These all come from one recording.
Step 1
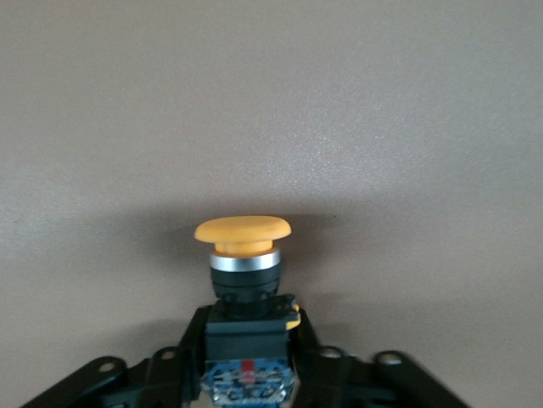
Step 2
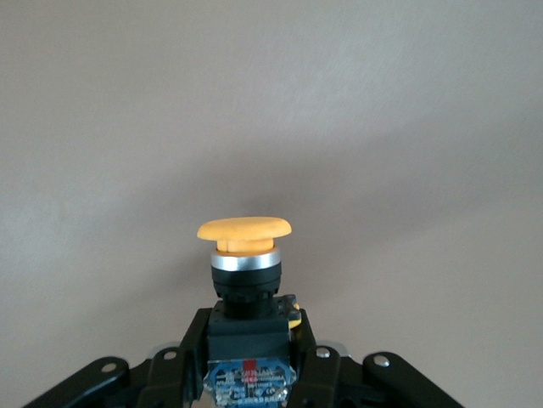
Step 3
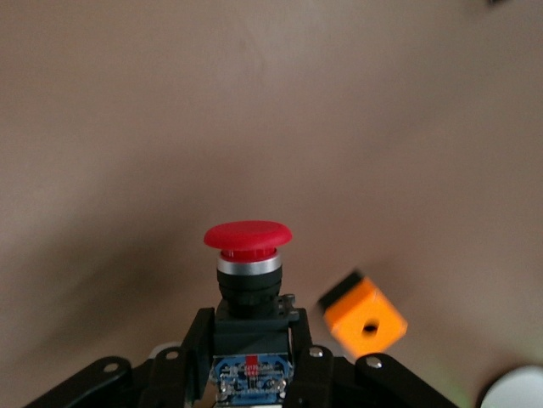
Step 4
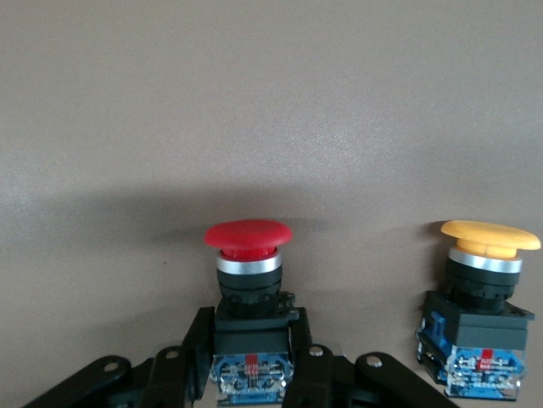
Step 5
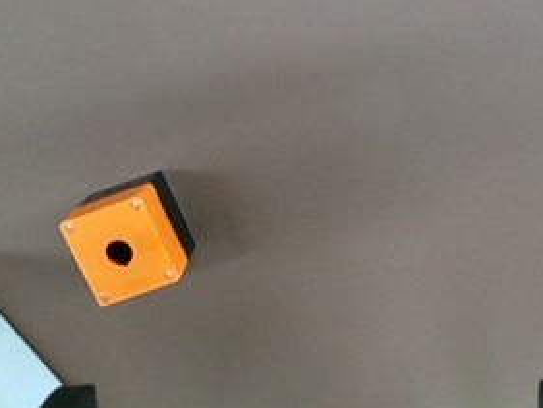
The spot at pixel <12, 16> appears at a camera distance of 62 cm.
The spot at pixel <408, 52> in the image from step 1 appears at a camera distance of 14 cm.
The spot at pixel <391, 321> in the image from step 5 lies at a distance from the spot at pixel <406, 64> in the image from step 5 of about 24 cm.
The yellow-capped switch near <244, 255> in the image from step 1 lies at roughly 13 cm from the camera.
